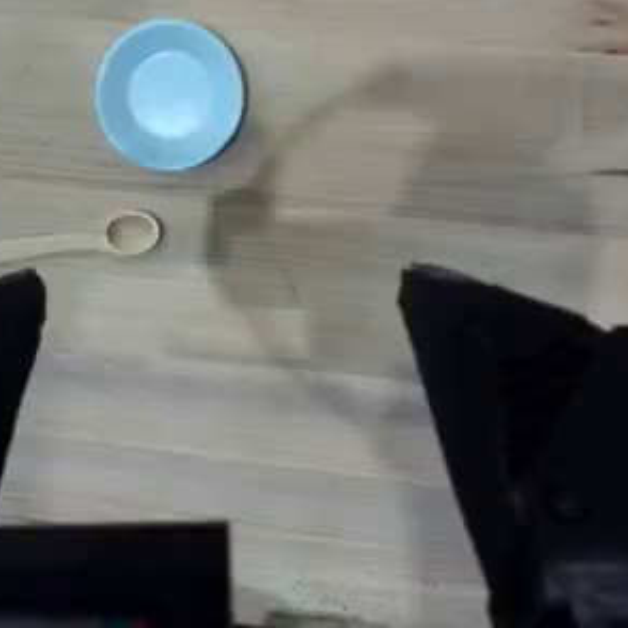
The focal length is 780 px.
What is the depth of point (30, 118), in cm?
43.1
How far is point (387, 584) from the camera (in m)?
0.440
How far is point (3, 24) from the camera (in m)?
0.427
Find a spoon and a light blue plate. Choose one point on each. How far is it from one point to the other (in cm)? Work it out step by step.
Spoon: pixel (129, 236), depth ≈ 43.2 cm
Light blue plate: pixel (171, 80), depth ≈ 41.5 cm
Offset across the image ≈ 8.7 cm
Depth offset = 43.2 - 41.5 = 1.7 cm
Distance = √(offset across the image² + depth offset²) = √(8.7² + 1.7²) = 8.9 cm
